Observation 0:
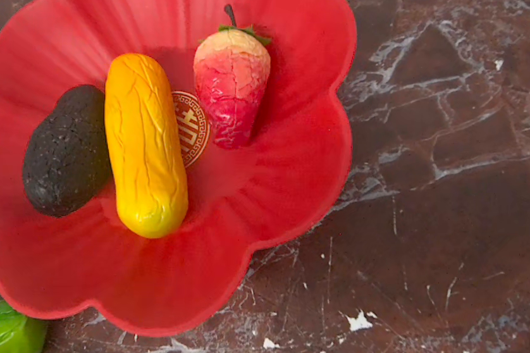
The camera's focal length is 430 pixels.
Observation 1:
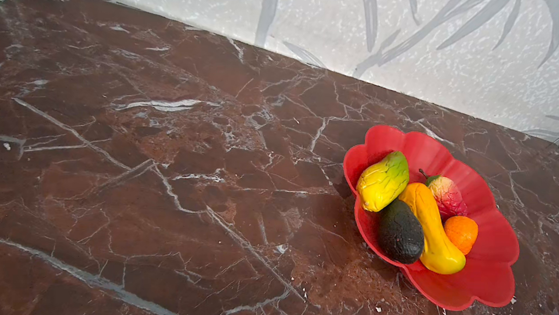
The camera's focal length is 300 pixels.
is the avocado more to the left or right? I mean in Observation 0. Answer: Left.
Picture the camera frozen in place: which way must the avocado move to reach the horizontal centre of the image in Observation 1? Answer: Left.
